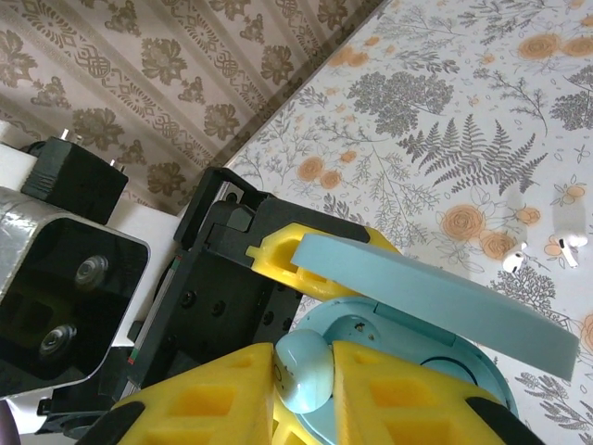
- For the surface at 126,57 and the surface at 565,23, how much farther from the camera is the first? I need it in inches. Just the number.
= 3.9
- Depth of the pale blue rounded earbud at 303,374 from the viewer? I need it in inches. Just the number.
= 3.2
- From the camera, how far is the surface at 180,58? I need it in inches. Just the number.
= 21.7
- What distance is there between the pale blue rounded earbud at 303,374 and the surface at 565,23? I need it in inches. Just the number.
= 20.6
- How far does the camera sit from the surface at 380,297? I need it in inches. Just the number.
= 2.6
